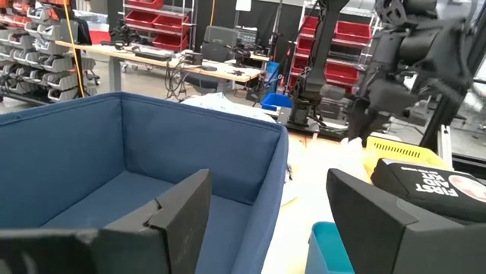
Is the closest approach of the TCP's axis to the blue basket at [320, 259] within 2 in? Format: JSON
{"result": false}
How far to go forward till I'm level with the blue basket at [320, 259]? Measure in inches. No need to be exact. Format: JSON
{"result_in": 3}
